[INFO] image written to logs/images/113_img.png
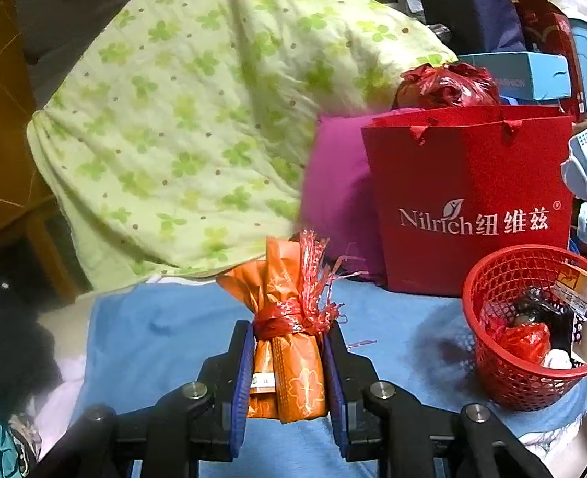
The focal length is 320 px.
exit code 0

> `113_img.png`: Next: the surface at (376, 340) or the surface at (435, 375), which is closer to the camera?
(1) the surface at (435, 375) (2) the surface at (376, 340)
(1) the surface at (435, 375)
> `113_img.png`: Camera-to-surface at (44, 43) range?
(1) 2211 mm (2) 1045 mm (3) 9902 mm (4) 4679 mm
(1) 2211 mm
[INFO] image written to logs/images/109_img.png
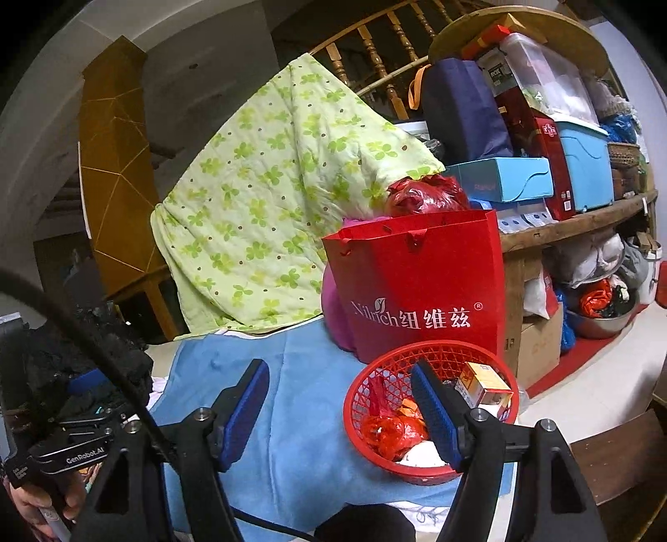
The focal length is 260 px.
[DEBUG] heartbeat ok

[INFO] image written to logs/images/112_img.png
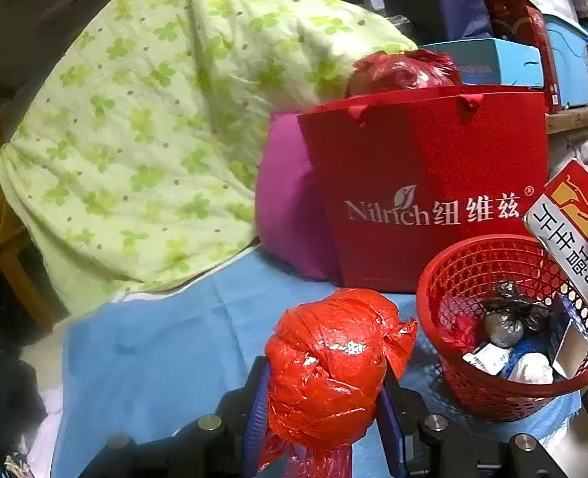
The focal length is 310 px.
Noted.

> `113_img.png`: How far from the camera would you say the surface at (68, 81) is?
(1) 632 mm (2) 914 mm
(2) 914 mm
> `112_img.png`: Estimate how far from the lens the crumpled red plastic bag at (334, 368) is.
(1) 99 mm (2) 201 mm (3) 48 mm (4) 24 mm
(1) 99 mm
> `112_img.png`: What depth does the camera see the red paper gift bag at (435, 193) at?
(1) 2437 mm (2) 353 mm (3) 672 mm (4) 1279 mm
(2) 353 mm
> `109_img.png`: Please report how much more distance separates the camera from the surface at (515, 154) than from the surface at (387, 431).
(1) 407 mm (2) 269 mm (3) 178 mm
(2) 269 mm
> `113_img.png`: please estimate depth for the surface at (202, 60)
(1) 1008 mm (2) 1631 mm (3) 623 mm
(1) 1008 mm
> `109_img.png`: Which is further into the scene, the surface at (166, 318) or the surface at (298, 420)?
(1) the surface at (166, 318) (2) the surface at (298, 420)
(1) the surface at (166, 318)
